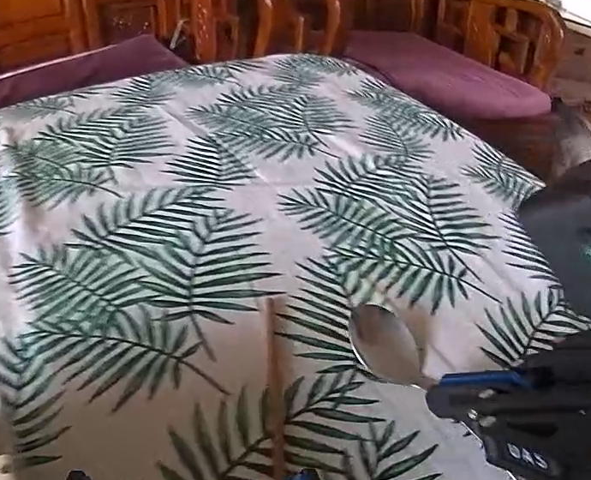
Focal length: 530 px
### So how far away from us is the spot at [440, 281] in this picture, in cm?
Roughly 36.6 centimeters

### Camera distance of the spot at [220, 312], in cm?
Roughly 31.4 centimeters

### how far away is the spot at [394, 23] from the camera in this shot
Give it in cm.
Roughly 154.8 centimeters

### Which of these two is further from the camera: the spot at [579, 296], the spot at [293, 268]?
The spot at [293, 268]

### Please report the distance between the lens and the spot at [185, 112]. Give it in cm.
Roughly 56.5 centimeters

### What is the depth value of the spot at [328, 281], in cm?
Roughly 35.0 centimeters

